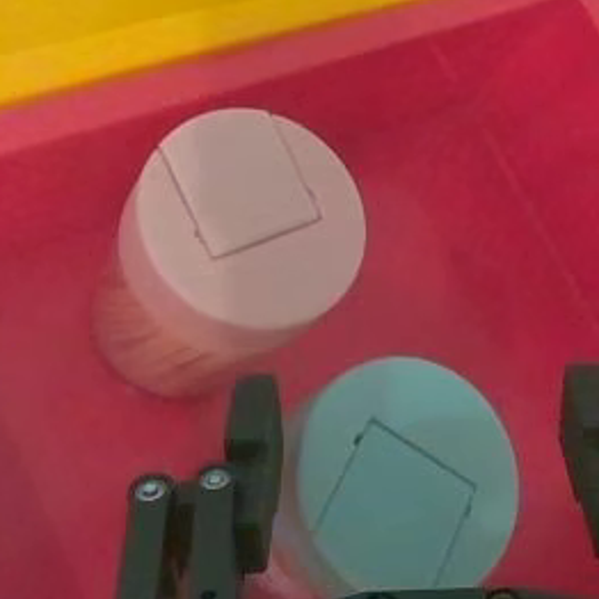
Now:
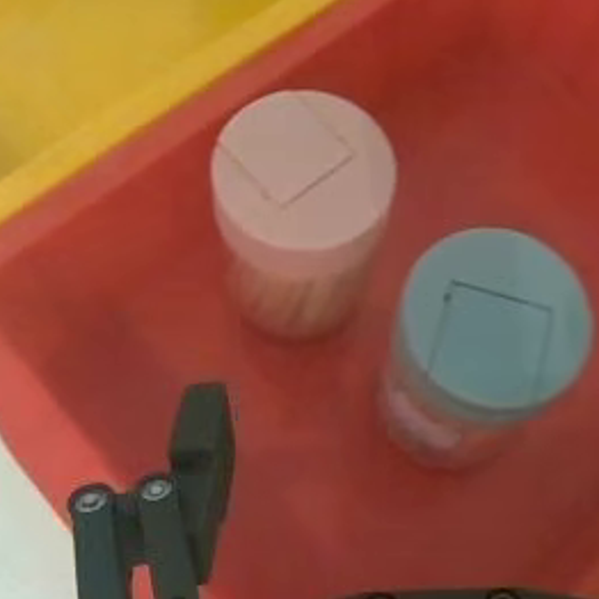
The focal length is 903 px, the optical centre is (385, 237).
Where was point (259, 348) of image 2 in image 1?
[104, 390]
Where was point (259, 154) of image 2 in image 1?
[205, 179]
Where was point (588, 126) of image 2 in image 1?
[540, 244]
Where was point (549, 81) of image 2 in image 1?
[515, 180]
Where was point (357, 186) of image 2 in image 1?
[313, 260]
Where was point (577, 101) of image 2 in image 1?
[537, 213]
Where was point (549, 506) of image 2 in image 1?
out of view
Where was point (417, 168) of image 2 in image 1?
hidden
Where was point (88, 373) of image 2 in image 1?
out of view
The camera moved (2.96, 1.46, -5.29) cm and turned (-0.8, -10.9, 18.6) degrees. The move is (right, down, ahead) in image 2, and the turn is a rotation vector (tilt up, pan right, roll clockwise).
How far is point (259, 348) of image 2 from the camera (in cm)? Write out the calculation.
In image 1: (104, 390)
Lens distortion: small
Corrected for the turn = (104, 390) rotated by (0.8, 10.9, -18.6) degrees = (340, 424)
Disparity in x = 340 − 259 = 81 px
Pixels from centre = 340 − 385 = -45 px
Depth = (focal length × move right − pixels from centre × move ahead) ÷ disparity = (903 × 2.96 − (-45) × (-5.29)) ÷ 81 = (2672.88 − 238.05) ÷ 81 = 2434.83 ÷ 81 = 30.1 cm
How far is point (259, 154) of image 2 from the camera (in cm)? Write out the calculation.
In image 1: (205, 179)
Lens distortion: small
Corrected for the turn = (205, 179) rotated by (0.8, 10.9, -18.6) degrees = (365, 200)
Disparity in x = 365 − 259 = 106 px
Pixels from centre = 365 − 385 = -20 px
Depth = (focal length × move right − pixels from centre × move ahead) ÷ disparity = (903 × 2.96 − (-20) × (-5.29)) ÷ 106 = (2672.88 − 105.8) ÷ 106 = 2567.08 ÷ 106 = 24.2 cm
